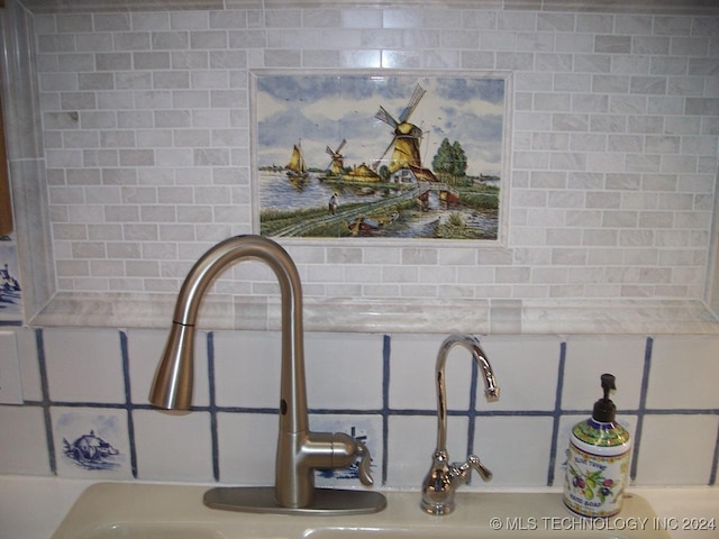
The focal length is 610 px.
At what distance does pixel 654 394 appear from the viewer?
1013mm

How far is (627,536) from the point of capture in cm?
93

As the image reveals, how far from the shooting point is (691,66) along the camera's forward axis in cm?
96

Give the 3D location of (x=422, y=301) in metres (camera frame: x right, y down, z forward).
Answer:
(0.11, 0.05, 1.01)

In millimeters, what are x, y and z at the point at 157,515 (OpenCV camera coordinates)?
(-319, 390, 964)

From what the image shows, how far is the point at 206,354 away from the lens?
1.00 meters

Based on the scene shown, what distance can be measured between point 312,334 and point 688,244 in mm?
641

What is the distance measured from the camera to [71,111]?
0.98 metres

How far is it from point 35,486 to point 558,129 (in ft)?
3.48

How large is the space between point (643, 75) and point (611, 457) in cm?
60

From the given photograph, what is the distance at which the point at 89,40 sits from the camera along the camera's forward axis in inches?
37.9

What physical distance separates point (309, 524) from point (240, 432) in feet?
0.63

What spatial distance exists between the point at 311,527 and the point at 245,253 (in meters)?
0.44

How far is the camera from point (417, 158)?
0.97 m

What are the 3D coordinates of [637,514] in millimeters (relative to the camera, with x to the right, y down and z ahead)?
(445, 393, 974)

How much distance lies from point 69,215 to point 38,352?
234mm

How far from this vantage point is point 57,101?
0.98 m

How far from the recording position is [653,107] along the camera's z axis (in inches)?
38.2
